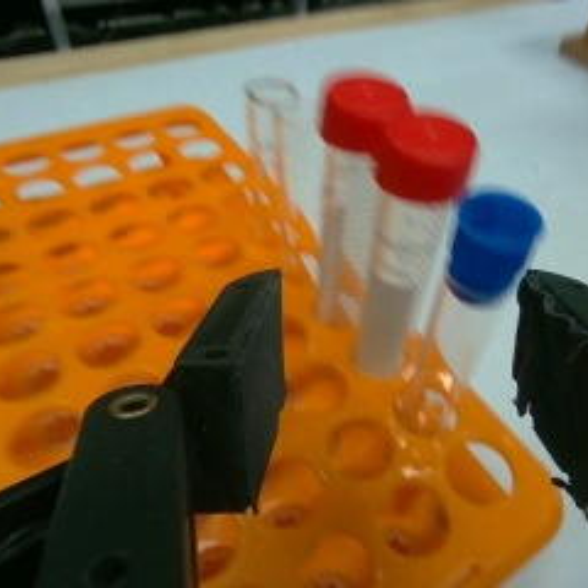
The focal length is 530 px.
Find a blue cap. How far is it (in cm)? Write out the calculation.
Position in the image: (498, 219)
Edge pixels: (461, 298), (512, 195)
Size in the image = sqrt((512 - 461)^2 + (298 - 195)^2) = 115 px
Actual size ≈ 2.3 cm
Depth = focal length * actual size / size in the image = 530 * 2.3 / 115 = 10.6 cm
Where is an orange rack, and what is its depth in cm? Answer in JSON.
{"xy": [94, 224], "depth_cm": 19.8}
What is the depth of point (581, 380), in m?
0.08
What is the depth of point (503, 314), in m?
0.25
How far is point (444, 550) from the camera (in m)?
0.12
